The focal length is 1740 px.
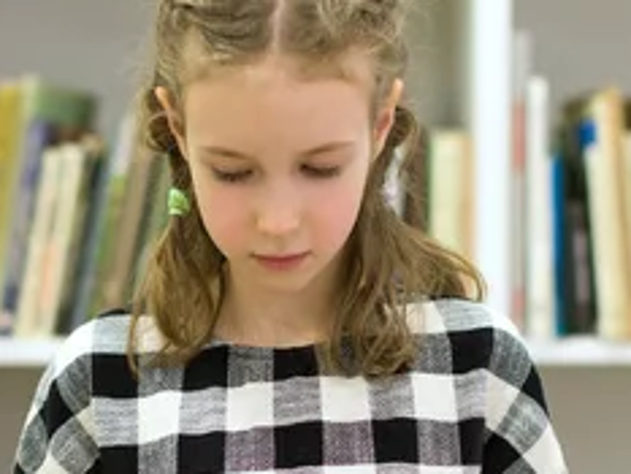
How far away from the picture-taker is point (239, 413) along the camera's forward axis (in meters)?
1.07

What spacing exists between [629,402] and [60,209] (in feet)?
2.46

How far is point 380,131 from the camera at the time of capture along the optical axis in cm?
104

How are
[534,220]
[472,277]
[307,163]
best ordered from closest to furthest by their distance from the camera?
[307,163] → [472,277] → [534,220]

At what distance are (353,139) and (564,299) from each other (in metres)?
0.91

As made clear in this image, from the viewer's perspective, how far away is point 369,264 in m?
1.09

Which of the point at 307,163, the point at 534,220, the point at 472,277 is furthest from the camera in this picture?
the point at 534,220

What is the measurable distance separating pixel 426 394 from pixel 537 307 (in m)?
0.74

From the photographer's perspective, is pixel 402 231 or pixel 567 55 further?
pixel 567 55

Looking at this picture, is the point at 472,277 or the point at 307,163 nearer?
the point at 307,163

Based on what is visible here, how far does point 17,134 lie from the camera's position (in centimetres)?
183

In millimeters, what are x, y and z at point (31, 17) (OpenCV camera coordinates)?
(-344, -265, 2108)

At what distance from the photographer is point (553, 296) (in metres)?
1.82

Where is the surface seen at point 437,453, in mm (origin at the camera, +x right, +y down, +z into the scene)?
(75, 134, 1077)

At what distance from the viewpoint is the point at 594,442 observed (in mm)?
2114

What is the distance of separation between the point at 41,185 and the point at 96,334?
2.46 ft

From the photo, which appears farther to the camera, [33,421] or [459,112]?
[459,112]

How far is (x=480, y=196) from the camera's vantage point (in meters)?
1.79

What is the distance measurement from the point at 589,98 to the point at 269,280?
3.10 ft

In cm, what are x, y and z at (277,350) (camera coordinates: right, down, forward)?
(-2, 7, 109)

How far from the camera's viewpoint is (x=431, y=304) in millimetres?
1114

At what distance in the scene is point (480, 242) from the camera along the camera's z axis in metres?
1.79

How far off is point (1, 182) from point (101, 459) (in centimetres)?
80
